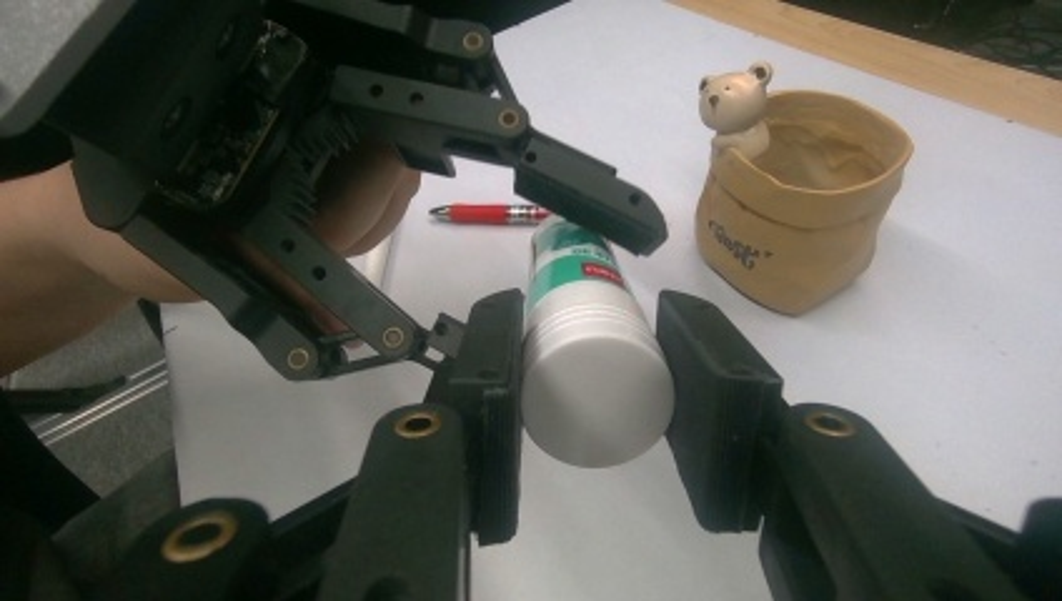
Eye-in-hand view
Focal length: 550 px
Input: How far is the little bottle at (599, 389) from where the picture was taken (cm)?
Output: I'd estimate 7.9 centimeters.
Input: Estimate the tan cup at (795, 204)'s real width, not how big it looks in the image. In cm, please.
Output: 7.5 centimeters, roughly.
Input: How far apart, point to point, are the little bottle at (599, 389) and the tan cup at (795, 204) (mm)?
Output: That's roughly 175 millimeters.
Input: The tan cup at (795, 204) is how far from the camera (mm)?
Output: 216 millimeters.
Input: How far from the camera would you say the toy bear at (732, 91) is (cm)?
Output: The depth is 22.1 centimeters.
